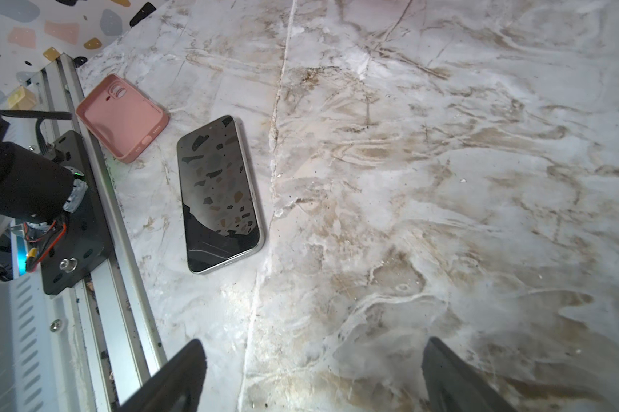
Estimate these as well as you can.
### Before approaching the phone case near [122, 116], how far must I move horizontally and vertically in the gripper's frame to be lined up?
To line the gripper up with the phone case near [122, 116] in its own frame, it should move 9.7 inches to the left and 1.9 inches up.

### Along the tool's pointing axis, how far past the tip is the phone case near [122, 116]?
Close to 10.8 inches.

